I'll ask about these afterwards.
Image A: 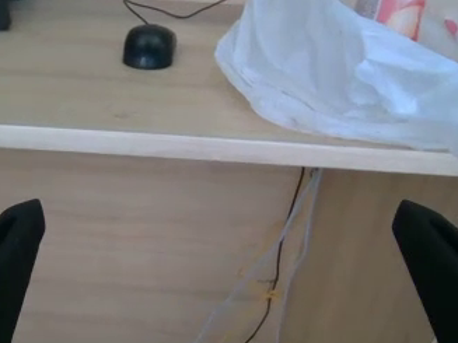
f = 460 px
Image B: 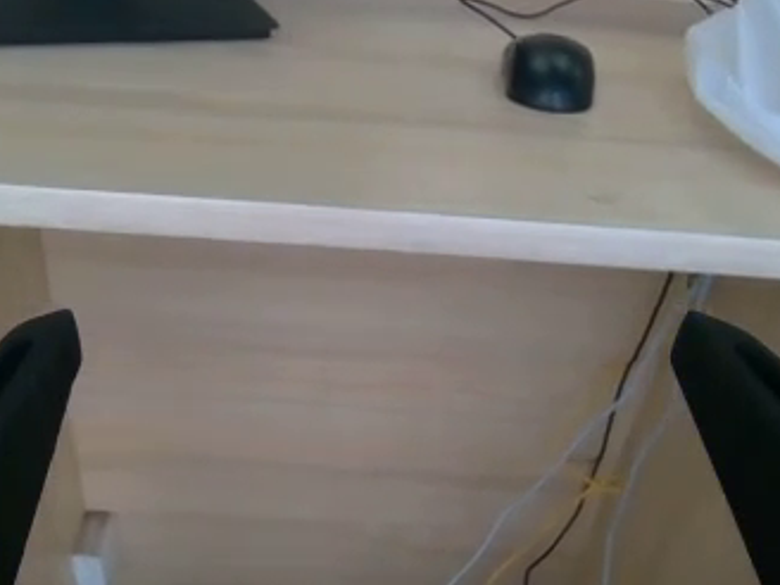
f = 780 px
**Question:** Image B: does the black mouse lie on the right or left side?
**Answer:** Right

